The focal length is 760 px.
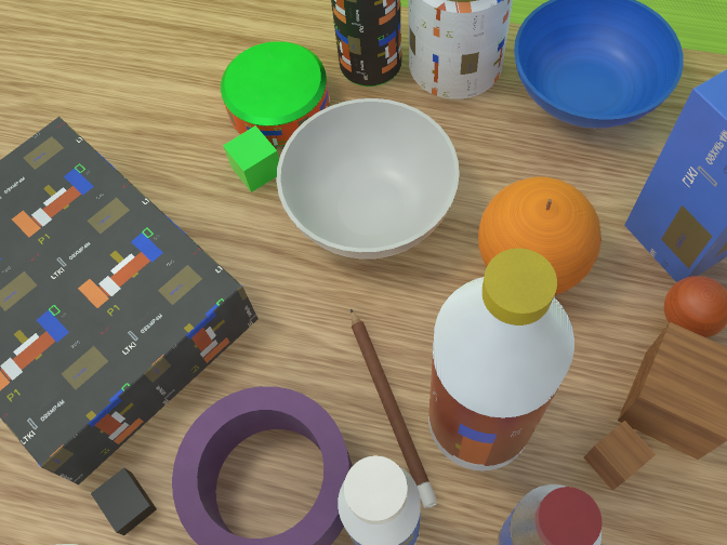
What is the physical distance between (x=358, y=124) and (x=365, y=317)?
0.492 feet

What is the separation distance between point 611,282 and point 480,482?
6.88 inches

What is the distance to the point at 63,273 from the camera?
51.1 centimetres

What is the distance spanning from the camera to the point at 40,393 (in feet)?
1.557

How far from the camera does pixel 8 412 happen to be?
470mm

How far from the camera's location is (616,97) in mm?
613

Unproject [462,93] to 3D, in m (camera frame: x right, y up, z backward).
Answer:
(0.080, 0.145, -0.613)

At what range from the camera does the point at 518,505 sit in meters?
0.400

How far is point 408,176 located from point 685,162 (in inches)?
8.06

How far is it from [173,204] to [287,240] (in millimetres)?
97

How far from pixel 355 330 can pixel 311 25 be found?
0.297 m

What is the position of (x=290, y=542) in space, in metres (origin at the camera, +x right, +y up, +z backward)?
(-0.042, -0.155, -0.436)

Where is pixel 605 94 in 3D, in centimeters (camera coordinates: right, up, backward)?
(19.7, 14.5, -61.5)

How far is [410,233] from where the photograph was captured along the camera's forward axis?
0.562m

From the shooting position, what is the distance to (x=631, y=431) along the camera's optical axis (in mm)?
465

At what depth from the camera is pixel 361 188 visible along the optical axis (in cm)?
58.9

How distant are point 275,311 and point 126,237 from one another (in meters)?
0.116

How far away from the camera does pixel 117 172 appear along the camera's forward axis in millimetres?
544
